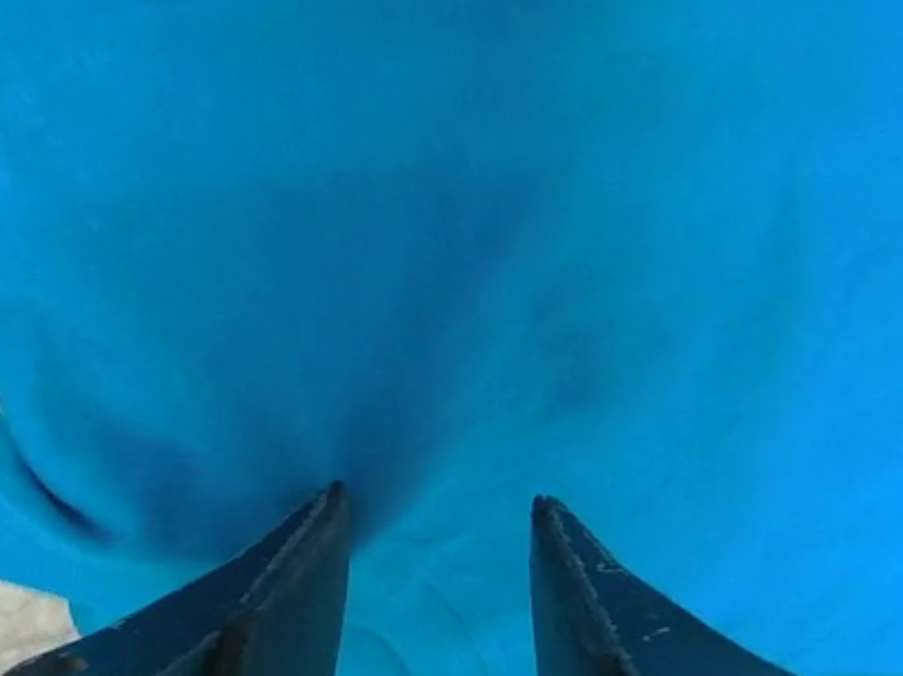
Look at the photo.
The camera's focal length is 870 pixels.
[request] Robot, how far are your fingertips from the teal t-shirt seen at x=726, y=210? No need to be exact.
[reply] 0.08 m
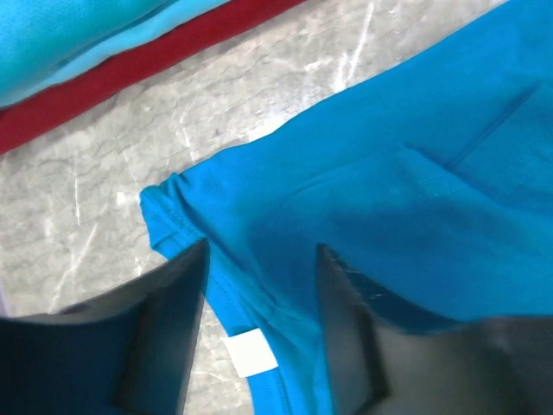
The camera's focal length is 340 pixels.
[request] Robot, how far are your fingertips from the teal cloth seen at x=53, y=39? No need to be exact.
[reply] 0.11 m
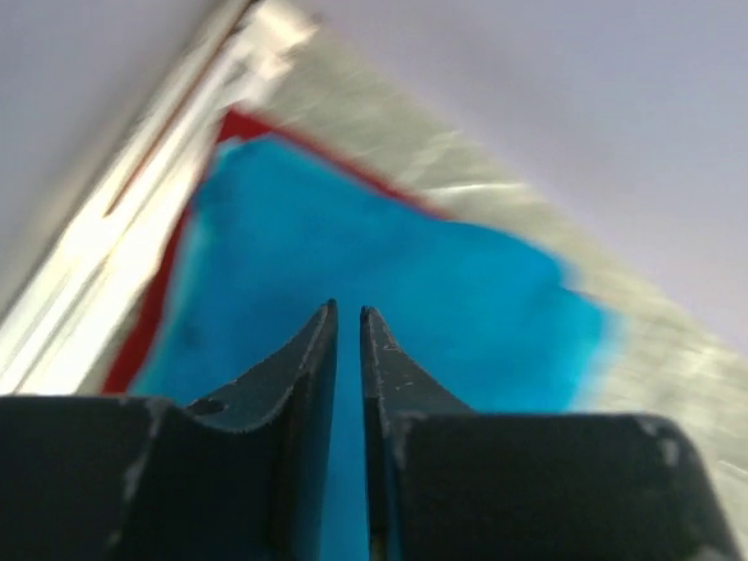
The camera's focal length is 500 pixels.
[request] Robot, how far are your fingertips from the teal cloth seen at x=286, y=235? No need to be exact.
[reply] 0.11 m
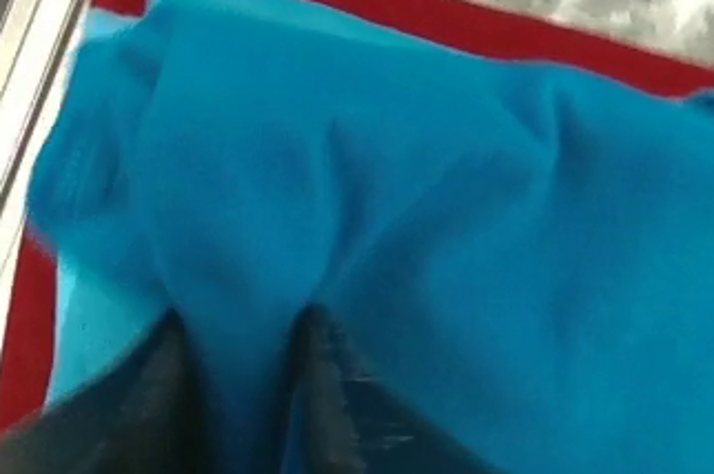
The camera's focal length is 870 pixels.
[request] Robot, how far are your fingertips from the cloth seen at x=624, y=286? No need to be exact.
[reply] 0.06 m
